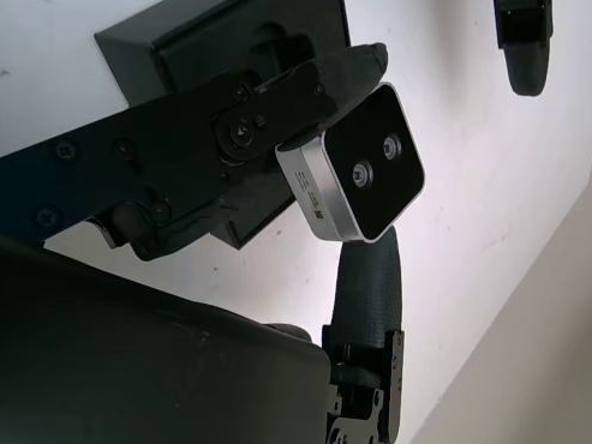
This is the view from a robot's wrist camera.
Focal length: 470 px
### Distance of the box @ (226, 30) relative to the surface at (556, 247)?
About 28.8 inches

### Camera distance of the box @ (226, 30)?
About 6.3 inches

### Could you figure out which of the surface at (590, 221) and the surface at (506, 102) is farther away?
The surface at (590, 221)

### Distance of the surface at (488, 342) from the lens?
About 25.5 inches

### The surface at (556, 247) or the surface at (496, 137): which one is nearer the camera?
The surface at (496, 137)

